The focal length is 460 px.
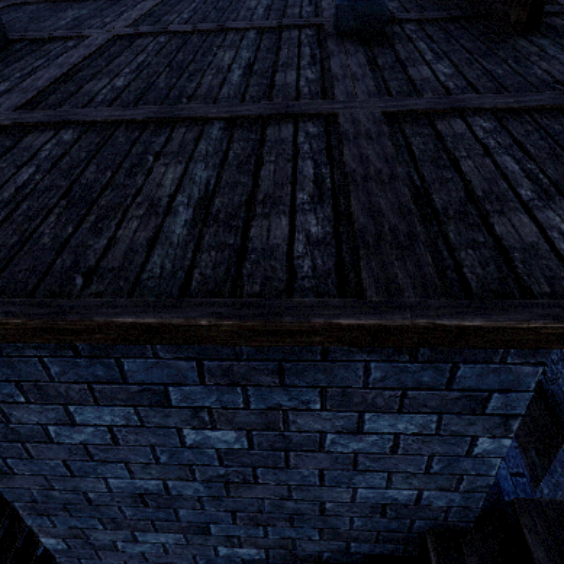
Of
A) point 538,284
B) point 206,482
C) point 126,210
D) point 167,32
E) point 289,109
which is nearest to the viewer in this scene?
point 538,284

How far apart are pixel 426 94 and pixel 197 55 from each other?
2572 millimetres

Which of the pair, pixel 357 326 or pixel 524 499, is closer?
pixel 357 326

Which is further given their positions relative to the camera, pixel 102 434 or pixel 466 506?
pixel 466 506

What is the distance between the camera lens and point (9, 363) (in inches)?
87.3

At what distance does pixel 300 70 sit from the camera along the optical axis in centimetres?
423

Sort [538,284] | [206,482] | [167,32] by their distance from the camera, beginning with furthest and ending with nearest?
1. [167,32]
2. [206,482]
3. [538,284]

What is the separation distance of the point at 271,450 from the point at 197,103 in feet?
8.82

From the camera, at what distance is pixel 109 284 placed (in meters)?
2.06

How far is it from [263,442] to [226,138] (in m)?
1.97

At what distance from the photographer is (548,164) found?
269 centimetres

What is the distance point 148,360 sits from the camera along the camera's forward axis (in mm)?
2154

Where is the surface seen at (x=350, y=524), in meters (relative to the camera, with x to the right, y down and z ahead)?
(0.43, 1.52, 3.17)

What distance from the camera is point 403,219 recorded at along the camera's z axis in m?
2.28

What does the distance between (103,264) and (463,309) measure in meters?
1.59

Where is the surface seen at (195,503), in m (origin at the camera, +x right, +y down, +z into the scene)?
(-0.56, 1.38, 3.10)

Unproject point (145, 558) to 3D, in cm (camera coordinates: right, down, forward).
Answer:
(-105, 208, 377)

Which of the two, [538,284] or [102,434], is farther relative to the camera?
[102,434]

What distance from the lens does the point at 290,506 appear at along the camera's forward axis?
3051mm

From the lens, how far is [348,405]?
2.31 metres

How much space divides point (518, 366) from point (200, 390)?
1.42 meters

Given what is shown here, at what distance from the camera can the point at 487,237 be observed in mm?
2207

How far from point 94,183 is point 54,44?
406 cm
